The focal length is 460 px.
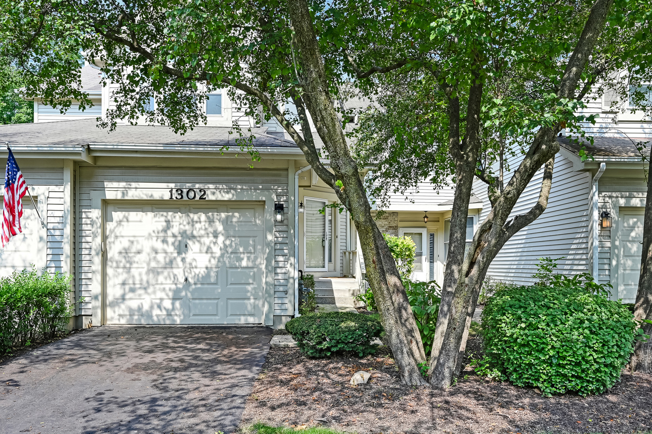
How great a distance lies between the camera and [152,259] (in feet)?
27.2

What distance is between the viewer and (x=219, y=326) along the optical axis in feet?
26.9

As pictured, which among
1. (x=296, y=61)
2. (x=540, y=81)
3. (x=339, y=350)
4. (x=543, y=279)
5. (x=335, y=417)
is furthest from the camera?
(x=543, y=279)

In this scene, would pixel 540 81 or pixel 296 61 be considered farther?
pixel 540 81

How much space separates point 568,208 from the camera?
9.77m

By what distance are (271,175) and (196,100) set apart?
211cm

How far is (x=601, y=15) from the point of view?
14.7 ft

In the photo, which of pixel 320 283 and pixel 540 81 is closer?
pixel 540 81

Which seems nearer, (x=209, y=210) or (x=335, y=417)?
(x=335, y=417)

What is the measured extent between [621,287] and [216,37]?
27.8ft

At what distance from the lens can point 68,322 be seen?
761cm

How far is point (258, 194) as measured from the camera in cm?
826

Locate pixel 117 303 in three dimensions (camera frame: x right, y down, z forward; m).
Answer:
(-3.77, 1.57, 8.27)

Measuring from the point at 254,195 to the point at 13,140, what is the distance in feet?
14.0

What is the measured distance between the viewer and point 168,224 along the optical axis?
835 centimetres

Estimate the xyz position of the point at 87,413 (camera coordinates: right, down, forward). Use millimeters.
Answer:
(-2185, 1801, 4188)

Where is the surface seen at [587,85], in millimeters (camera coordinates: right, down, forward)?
(3353, -1686, 5863)

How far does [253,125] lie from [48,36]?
4.77 meters

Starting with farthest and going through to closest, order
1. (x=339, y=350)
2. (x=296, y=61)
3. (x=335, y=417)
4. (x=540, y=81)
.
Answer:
(x=540, y=81) > (x=339, y=350) > (x=296, y=61) > (x=335, y=417)

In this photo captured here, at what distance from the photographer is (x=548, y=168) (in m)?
5.23

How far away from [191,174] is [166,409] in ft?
15.7

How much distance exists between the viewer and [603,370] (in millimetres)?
4531

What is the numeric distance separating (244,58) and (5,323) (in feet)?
16.6
